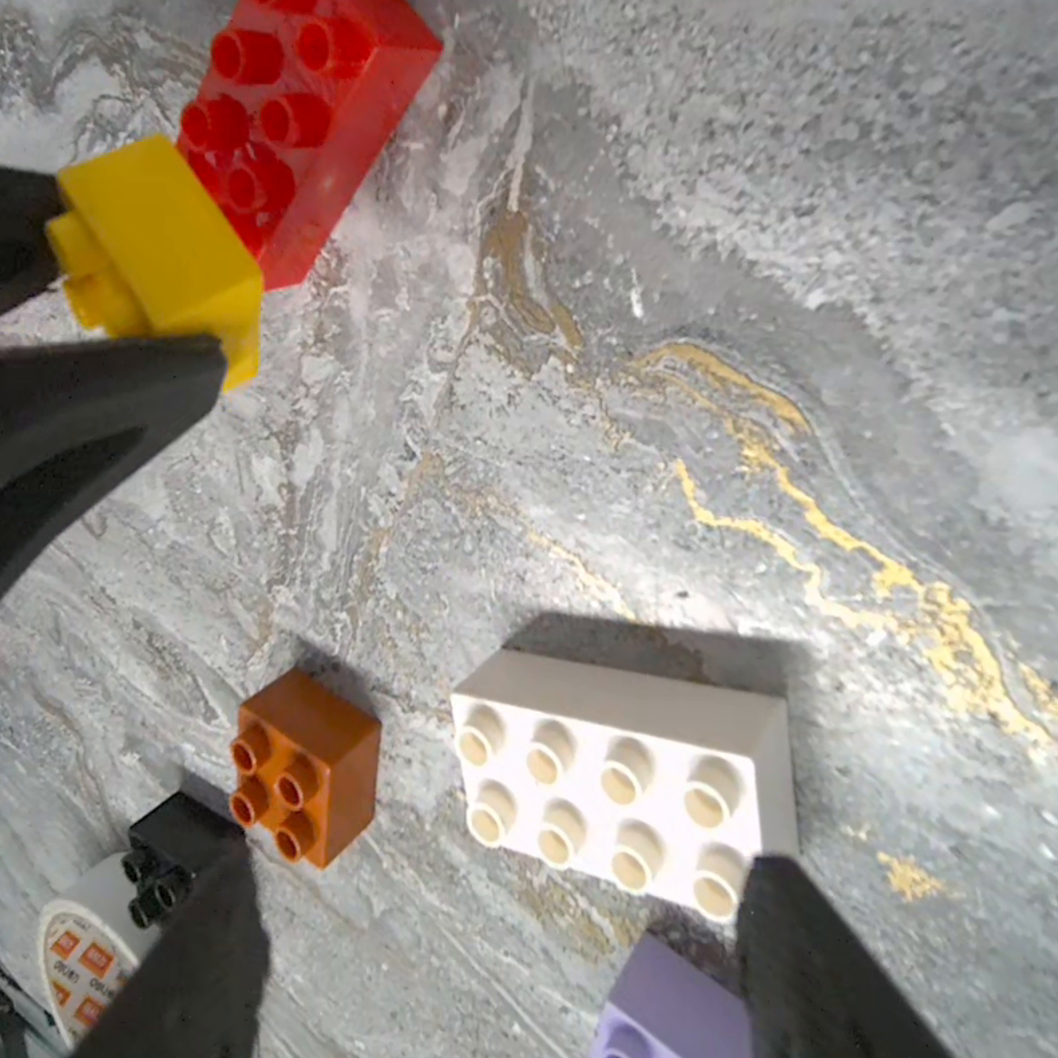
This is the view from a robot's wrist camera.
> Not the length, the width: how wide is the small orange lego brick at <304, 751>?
roughly 1.6 inches
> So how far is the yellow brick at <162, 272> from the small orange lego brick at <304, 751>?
Straight line: 4.7 inches.
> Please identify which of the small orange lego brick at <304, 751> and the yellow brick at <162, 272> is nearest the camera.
The yellow brick is closer.
